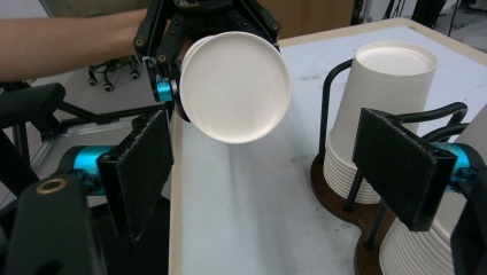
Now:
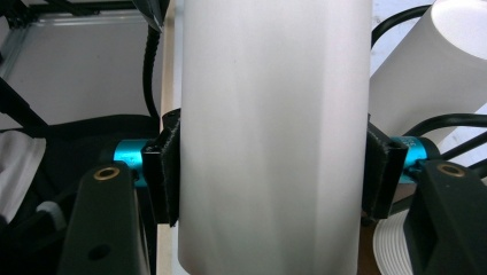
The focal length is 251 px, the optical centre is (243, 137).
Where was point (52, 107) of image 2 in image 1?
hidden
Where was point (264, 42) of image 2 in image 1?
[233, 68]
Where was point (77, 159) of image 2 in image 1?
hidden
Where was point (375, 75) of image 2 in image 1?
[339, 111]
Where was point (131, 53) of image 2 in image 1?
hidden
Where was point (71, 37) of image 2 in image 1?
[93, 141]
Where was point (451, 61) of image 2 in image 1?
[378, 82]
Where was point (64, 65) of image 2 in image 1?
hidden
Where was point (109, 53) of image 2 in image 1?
hidden
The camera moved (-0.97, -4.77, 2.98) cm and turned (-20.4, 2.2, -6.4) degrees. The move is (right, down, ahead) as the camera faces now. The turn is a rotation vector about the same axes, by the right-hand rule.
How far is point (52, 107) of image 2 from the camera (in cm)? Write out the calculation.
Same point in image 1: hidden, so can't triangulate
Estimated depth ≈ 105.3 cm
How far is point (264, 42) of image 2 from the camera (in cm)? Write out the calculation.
Same point in image 1: (233, 68)
Lens distortion: small
With the camera's turn undone = (233, 68) rotated by (20.4, -2.2, 6.4) degrees = (235, -45)
Disparity in y = -45 - 42 = -87 px
Pixels from centre = -45 - 137 = -182 px
Depth = (focal length · move down - pixels from centre · move ahead) / disparity = (251 · (-4.77) - (-182) · 2.98) / (-87) = (-1197.27 - (-542.36)) / (-87) = -654.91 / (-87) = 7.5 cm
